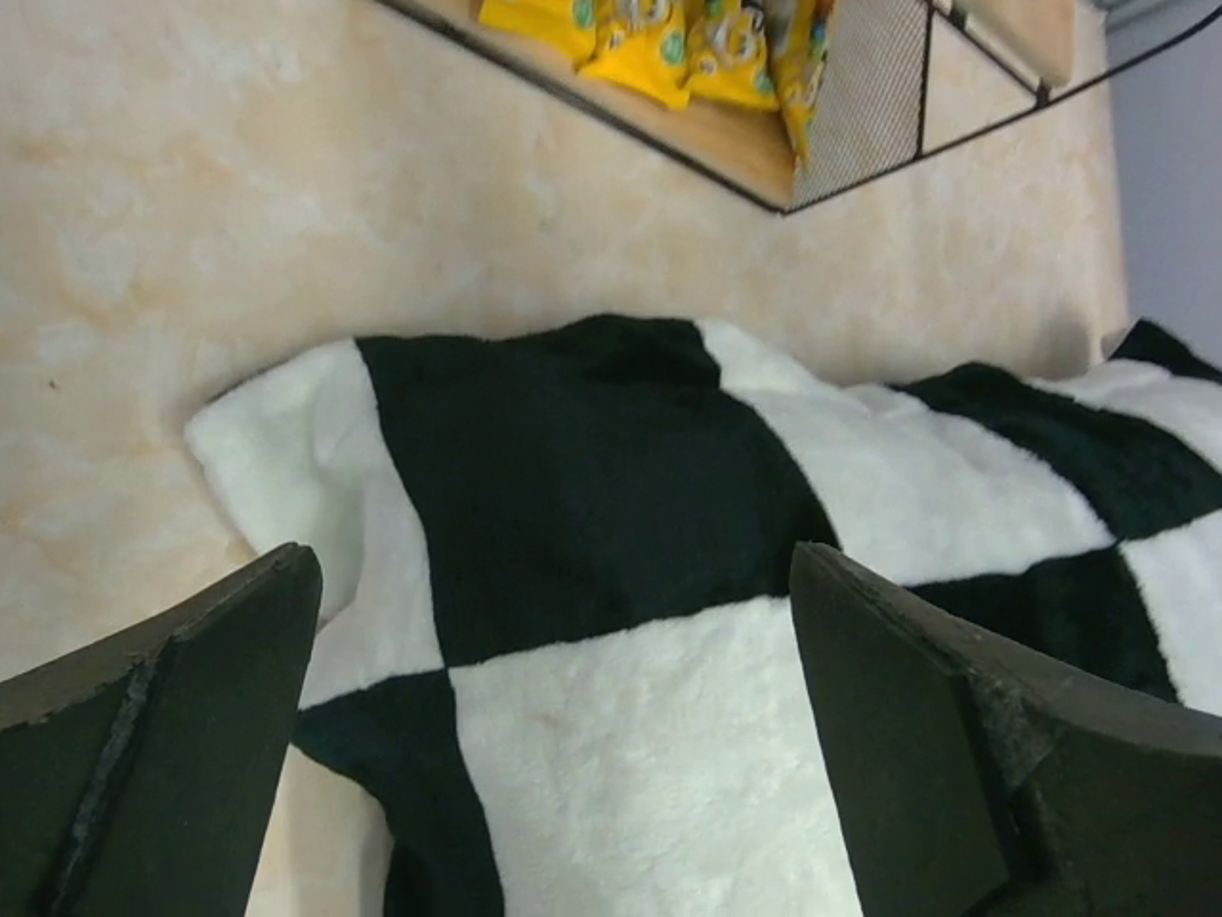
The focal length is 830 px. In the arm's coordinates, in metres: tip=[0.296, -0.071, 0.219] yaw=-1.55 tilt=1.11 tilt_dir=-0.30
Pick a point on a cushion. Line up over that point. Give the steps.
Cushion: pixel (554, 491)
Going straight down, the gripper lands at: (273, 573)
Gap right in the image: about 0.068 m
Gap up in the image: about 0.028 m
Image right, in the arm's axes = (cos(yaw), sin(yaw)) = (cos(-1.55), sin(-1.55)) = (0.021, -1.000)
Image up, in the arm's axes = (-sin(yaw), cos(yaw)) = (1.000, 0.021)
Move = gap right * image right + gap up * image up = 0.068 * (0.021, -1.000) + 0.028 * (1.000, 0.021) = (0.029, -0.067) m
New position = tip + move = (0.296, -0.071) + (0.029, -0.067) = (0.325, -0.138) m
Distance to move = sqrt(0.029^2 + (-0.067)^2) = 0.073 m
Lined up already (within 0.02 m)? 0.073 >= 0.02, so no
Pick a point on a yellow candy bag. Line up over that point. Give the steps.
Yellow candy bag: pixel (728, 56)
Going straight down, the gripper lands at: (273, 573)
Gap right in the image: about 0.205 m
Gap up in the image: about 0.267 m
Image right, in the arm's axes = (cos(yaw), sin(yaw)) = (cos(-1.55), sin(-1.55)) = (0.021, -1.000)
Image up, in the arm's axes = (-sin(yaw), cos(yaw)) = (1.000, 0.021)
Move = gap right * image right + gap up * image up = 0.205 * (0.021, -1.000) + 0.267 * (1.000, 0.021) = (0.271, -0.199) m
New position = tip + move = (0.296, -0.071) + (0.271, -0.199) = (0.567, -0.270) m
Distance to move = sqrt(0.271^2 + (-0.199)^2) = 0.336 m
Lined up already (within 0.02 m)? 0.336 >= 0.02, so no
